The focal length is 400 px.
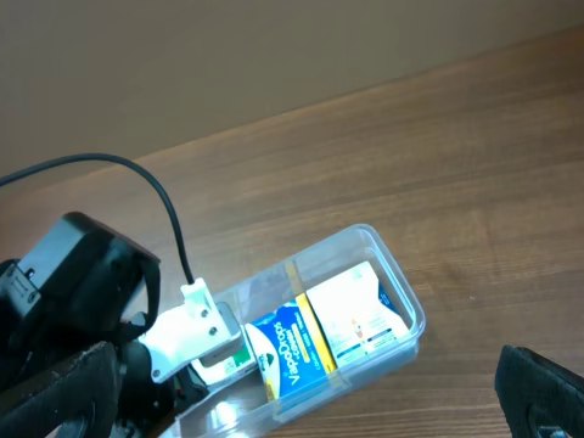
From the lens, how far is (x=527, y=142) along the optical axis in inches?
19.67

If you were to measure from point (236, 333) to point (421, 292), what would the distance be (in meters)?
0.225

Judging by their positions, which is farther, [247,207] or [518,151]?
[247,207]

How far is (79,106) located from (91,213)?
0.194m

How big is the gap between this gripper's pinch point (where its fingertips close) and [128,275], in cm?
21.1

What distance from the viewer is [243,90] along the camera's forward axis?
0.686 m

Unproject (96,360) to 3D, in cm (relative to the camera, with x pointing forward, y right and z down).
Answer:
(8.8, -4.2, 3.1)

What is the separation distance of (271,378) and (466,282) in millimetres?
236

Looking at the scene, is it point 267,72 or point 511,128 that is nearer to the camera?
point 511,128

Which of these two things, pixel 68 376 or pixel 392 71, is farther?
pixel 392 71

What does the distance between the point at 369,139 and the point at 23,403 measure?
1.920 feet

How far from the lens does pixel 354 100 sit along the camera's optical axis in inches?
26.25

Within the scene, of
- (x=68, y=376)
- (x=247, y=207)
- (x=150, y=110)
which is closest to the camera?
(x=68, y=376)

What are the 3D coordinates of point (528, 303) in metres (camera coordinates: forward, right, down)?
(0.395, 0.247, 0.089)

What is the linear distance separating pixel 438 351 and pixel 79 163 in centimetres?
77.4

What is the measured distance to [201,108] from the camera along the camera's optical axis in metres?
0.717

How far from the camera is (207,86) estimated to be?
0.682 metres

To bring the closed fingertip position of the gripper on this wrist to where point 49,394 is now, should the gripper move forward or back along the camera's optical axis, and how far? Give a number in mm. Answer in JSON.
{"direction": "back", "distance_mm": 22}

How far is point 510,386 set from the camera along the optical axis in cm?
8.7

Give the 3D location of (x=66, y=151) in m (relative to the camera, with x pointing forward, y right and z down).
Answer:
(0.805, -0.444, -0.133)

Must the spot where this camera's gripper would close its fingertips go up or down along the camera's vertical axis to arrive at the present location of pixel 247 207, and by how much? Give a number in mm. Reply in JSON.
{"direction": "up", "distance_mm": 53}

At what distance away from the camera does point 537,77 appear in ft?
1.813

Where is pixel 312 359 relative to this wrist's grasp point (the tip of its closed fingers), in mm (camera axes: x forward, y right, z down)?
(290, 14, 103)

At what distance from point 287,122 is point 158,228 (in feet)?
0.936

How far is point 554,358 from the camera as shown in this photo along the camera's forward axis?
36.1 cm

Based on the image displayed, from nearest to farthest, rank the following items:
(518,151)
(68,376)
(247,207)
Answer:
(68,376) < (518,151) < (247,207)

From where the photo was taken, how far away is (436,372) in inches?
15.52
